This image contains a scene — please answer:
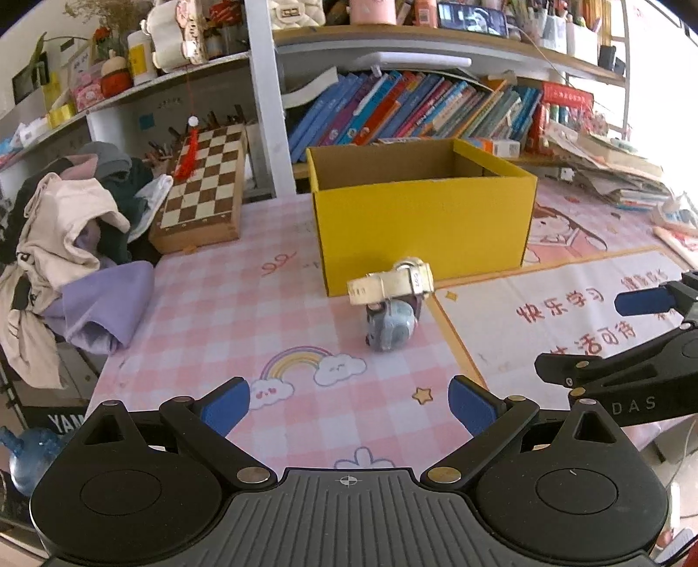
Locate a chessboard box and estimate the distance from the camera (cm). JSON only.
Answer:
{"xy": [203, 192], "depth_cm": 46.4}

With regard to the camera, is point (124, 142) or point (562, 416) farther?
point (124, 142)

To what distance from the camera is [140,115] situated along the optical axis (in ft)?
2.149

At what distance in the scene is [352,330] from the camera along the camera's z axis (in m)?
0.302

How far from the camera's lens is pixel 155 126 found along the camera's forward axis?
27.00 inches

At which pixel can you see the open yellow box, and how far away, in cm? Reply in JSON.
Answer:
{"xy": [423, 223], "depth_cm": 30.2}

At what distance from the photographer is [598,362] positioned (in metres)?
0.122

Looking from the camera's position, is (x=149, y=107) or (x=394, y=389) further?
(x=149, y=107)

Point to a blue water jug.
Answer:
(30, 454)

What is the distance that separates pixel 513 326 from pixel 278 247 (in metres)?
0.315

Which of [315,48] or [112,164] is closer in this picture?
[112,164]

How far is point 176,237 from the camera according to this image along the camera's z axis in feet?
1.451

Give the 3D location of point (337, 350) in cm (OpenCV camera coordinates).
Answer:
(-1.1, 4.4, 28.4)

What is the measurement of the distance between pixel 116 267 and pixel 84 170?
24.6 centimetres

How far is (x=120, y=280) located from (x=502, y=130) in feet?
2.694

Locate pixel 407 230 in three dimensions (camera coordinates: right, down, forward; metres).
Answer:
(0.055, -0.067, 0.306)

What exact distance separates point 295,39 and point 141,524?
0.690 metres

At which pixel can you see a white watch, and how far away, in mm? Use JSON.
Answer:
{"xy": [395, 284], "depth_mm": 260}

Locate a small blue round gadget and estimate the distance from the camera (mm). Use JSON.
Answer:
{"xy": [389, 329], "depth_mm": 257}

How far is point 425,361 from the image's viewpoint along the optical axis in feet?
0.871

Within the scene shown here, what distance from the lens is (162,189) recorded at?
46.2cm

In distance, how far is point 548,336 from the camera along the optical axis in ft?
0.890
